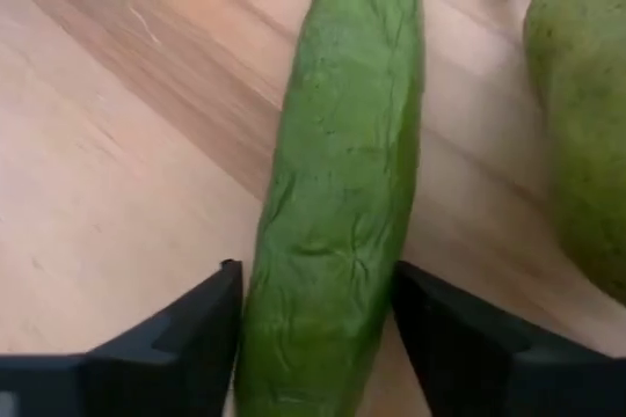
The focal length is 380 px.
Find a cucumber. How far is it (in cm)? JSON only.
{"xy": [340, 197], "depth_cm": 8.6}
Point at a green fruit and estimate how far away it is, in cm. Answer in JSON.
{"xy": [592, 38], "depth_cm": 7.6}
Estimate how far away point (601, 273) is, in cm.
7.4
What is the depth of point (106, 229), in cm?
13.2
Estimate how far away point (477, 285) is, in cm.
10.7
